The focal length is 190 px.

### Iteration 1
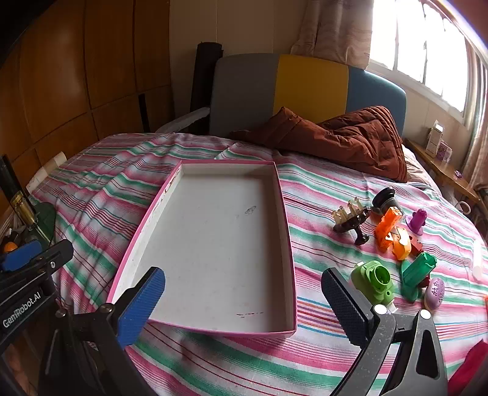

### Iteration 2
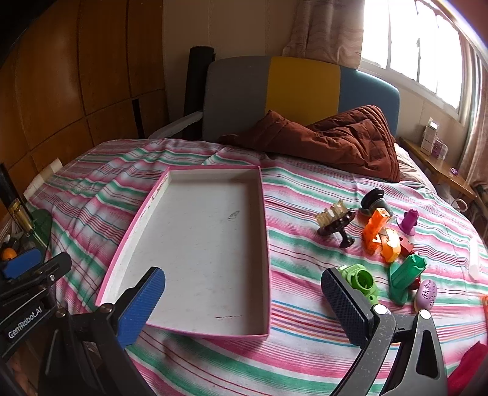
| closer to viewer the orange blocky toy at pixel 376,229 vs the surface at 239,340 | The surface at 239,340. |
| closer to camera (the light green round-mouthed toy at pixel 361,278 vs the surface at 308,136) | The light green round-mouthed toy at pixel 361,278. |
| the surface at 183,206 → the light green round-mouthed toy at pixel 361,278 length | 0.28 m. |
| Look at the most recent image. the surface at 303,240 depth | 0.26 m. |
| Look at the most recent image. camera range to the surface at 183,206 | 0.31 m. |
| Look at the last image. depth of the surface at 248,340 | 0.15 m. |
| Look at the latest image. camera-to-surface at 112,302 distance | 0.17 m. |
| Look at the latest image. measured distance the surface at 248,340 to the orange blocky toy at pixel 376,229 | 0.24 m. |
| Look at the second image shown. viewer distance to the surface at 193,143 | 0.53 m. |
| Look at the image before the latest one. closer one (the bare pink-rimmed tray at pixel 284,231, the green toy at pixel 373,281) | The green toy. |
